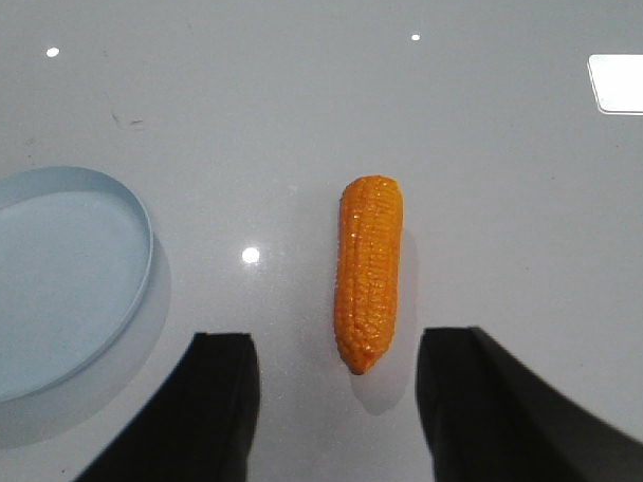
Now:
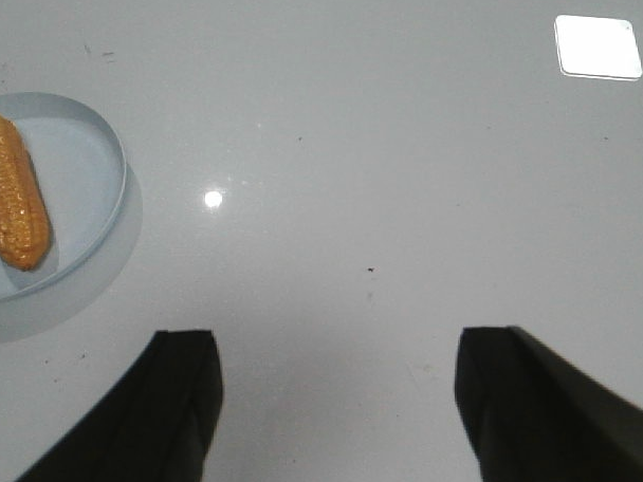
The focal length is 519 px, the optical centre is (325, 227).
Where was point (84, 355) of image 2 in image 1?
hidden
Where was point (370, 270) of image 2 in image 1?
hidden
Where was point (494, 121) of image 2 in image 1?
[536, 168]
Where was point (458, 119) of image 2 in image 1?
[497, 169]
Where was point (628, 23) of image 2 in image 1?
out of view
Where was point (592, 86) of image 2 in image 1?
[637, 125]
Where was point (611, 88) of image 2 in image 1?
out of view
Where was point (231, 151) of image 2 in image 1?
[260, 215]
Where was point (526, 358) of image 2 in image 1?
on the gripper
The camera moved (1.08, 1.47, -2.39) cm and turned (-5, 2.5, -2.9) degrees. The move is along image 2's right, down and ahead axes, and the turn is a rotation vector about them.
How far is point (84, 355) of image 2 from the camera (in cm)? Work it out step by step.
Same point in image 1: hidden, so can't triangulate
Estimated depth: about 35.4 cm
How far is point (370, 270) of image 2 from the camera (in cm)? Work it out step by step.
Same point in image 1: hidden, so can't triangulate
Estimated depth: about 38.7 cm
